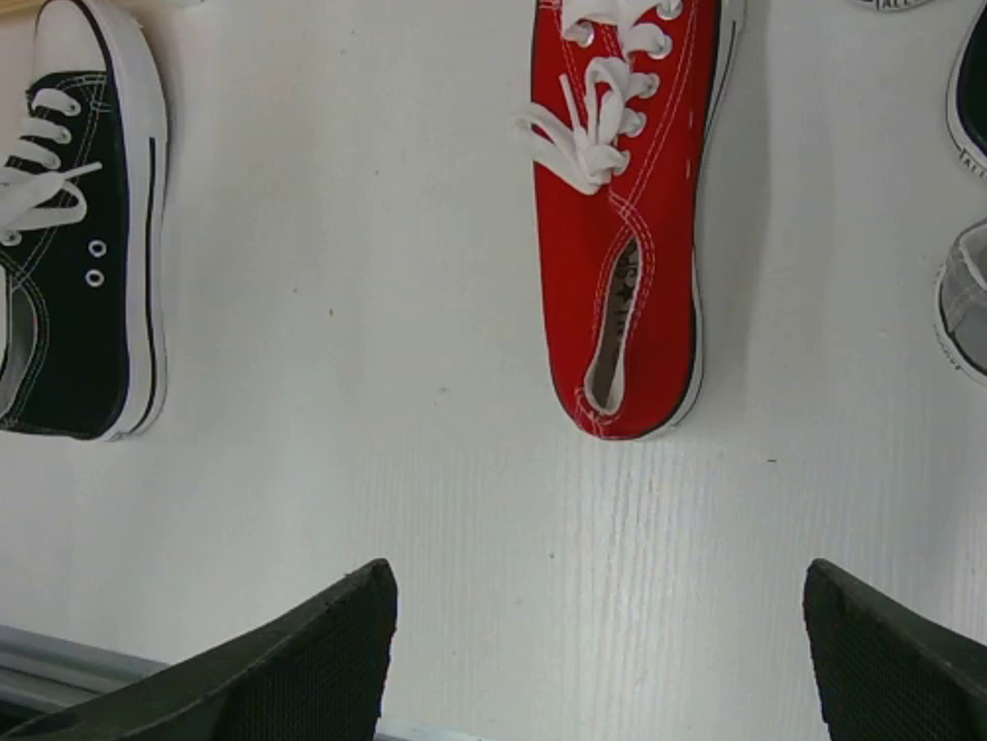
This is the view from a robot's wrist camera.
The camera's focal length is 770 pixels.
If the gripper moves 30 centimeters in the direction it points, is it still short of the red shoe at 628,209, or not?
1) No
2) Yes
-> 1)
Could you tell me how far to the left or right the red shoe at 628,209 is from the fingers? Give it in cm.
-> 1.1 centimeters right
